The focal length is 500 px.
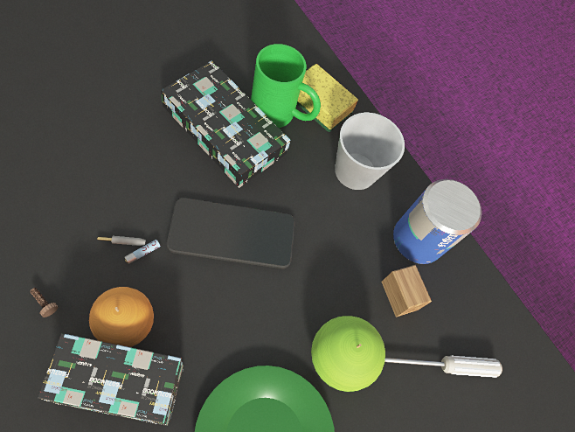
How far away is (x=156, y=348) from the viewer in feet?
1.902

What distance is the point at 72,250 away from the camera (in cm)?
61.3

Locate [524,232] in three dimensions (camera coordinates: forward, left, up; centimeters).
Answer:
(144.5, -68.4, -4.7)

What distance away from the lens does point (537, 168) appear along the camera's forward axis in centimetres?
155.1

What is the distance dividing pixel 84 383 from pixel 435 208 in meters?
0.422

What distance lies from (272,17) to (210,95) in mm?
218

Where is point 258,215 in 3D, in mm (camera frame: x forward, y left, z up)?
(662, 39, 1)

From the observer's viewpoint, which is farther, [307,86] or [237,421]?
[307,86]

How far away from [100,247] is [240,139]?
226mm

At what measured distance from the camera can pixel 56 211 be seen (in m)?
0.631

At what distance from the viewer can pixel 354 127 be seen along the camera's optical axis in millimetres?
684

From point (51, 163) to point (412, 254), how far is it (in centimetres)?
48.6

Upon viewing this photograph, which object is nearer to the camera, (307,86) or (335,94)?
(307,86)

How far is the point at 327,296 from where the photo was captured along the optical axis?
63.8 cm

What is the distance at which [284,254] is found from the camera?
645 millimetres

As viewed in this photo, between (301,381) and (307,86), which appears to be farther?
(307,86)

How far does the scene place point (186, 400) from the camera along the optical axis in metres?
0.560
